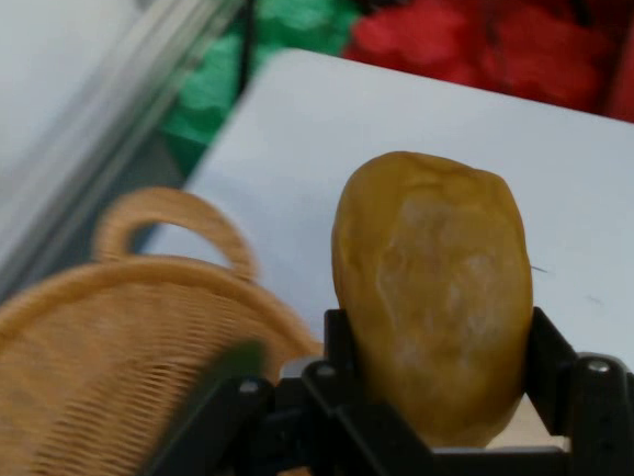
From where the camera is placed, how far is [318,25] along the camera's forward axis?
891 mm

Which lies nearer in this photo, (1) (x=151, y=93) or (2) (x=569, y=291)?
(2) (x=569, y=291)

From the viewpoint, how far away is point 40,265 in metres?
0.620

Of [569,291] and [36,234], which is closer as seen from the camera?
[569,291]

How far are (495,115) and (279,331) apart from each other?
0.307 metres

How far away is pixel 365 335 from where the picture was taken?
0.158 metres

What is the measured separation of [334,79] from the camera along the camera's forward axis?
644mm

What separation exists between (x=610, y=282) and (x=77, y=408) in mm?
382

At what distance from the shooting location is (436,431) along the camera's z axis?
0.502 feet

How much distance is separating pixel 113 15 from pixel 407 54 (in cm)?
42.8

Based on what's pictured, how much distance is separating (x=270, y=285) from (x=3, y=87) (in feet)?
1.050

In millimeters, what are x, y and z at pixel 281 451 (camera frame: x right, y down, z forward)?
(-7, 41, 128)

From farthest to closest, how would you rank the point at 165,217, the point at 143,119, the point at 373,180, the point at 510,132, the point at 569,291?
1. the point at 143,119
2. the point at 510,132
3. the point at 569,291
4. the point at 165,217
5. the point at 373,180

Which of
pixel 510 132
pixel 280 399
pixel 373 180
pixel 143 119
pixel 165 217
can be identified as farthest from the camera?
pixel 143 119

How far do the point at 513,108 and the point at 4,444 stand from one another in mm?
479

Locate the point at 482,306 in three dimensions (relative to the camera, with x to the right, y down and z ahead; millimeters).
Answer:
(38, 16, 153)

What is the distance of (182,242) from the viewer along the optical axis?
0.542 meters

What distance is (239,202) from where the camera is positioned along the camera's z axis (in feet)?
1.863

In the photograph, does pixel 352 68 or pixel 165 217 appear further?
pixel 352 68

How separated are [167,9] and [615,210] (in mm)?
509

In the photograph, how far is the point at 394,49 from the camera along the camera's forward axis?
963mm

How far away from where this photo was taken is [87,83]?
0.684 meters

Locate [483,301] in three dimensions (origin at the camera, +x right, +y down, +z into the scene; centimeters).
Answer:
(3.8, 1.4, 15.3)
